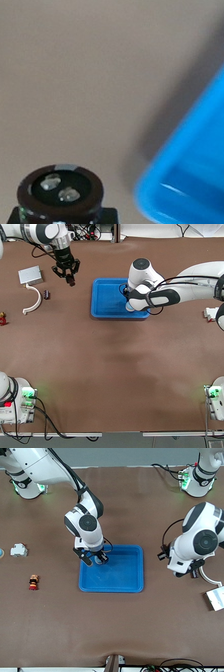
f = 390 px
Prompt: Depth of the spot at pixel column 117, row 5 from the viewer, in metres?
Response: 0.315 m, roughly.

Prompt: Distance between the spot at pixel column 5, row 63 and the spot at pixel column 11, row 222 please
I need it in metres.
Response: It comes to 0.222 m.

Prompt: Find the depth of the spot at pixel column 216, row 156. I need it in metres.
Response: It's roughly 0.375 m from the lens.

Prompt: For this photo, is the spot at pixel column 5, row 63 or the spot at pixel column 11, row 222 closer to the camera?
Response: the spot at pixel column 11, row 222

